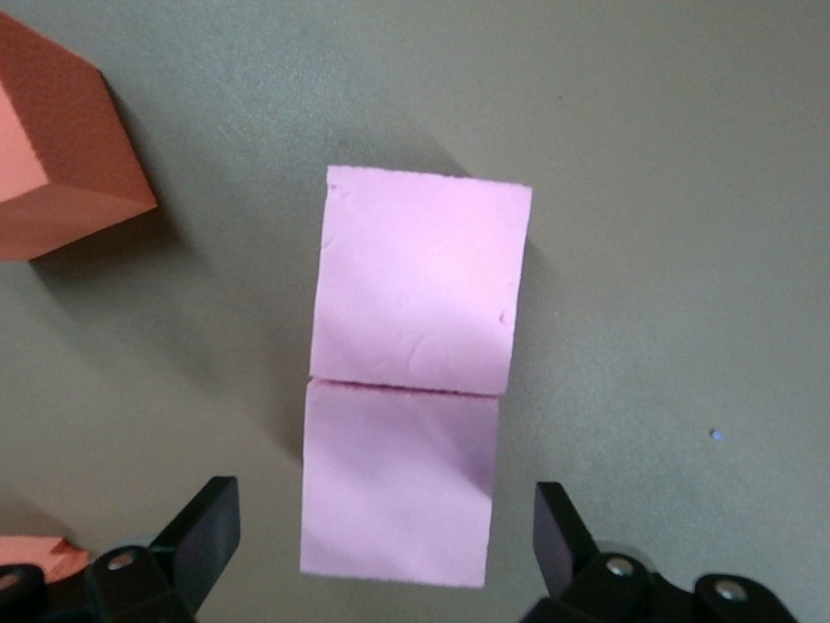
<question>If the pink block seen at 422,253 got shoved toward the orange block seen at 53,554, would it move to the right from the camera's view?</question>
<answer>no</answer>
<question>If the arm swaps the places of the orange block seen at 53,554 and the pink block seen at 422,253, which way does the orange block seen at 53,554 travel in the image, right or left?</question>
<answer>right</answer>
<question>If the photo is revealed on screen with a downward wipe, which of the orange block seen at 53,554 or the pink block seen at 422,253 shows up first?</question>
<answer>the pink block</answer>
